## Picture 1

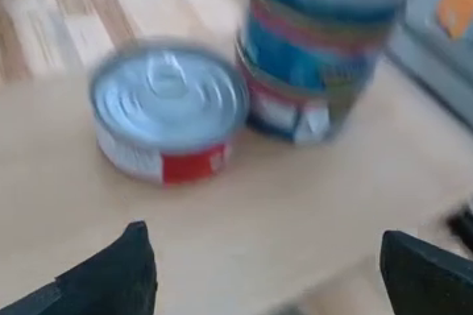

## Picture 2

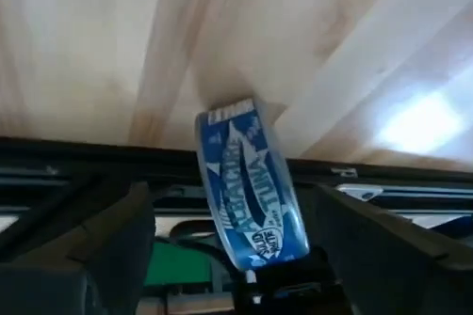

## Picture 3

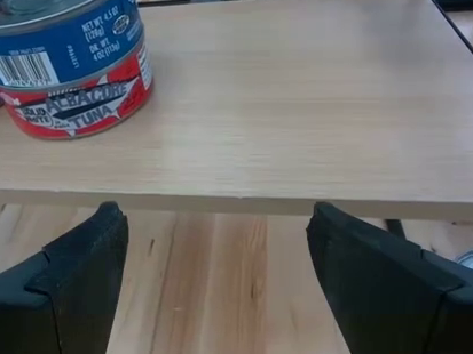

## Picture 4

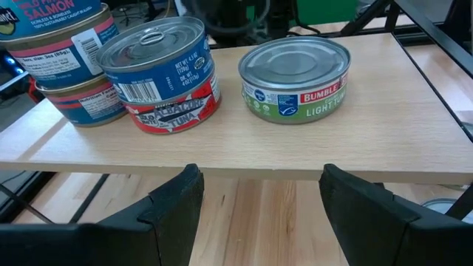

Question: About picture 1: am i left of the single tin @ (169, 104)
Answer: no

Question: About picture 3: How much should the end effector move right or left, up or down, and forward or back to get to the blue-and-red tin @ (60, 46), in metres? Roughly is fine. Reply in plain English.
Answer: Roughly 0.06 m to the left, 0.05 m up and 0.06 m forward.

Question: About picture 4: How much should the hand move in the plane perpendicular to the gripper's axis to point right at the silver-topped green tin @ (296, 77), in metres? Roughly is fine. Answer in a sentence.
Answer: The offset is 0.03 m to the right and 0.04 m up.

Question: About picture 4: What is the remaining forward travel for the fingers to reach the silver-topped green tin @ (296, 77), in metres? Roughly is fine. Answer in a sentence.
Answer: That'd be 0.07 m.

